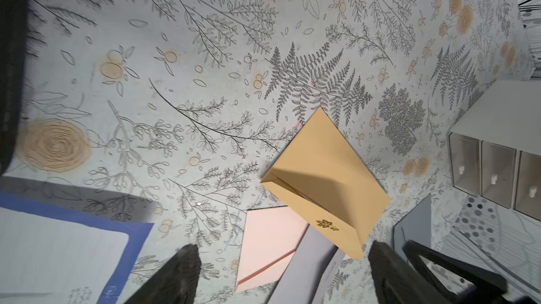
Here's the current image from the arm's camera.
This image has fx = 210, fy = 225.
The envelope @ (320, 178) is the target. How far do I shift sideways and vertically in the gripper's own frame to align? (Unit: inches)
2.0 inches to the right / 3.5 inches down
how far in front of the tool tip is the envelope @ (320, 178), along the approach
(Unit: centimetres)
16.1 centimetres
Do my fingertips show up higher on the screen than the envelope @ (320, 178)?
no
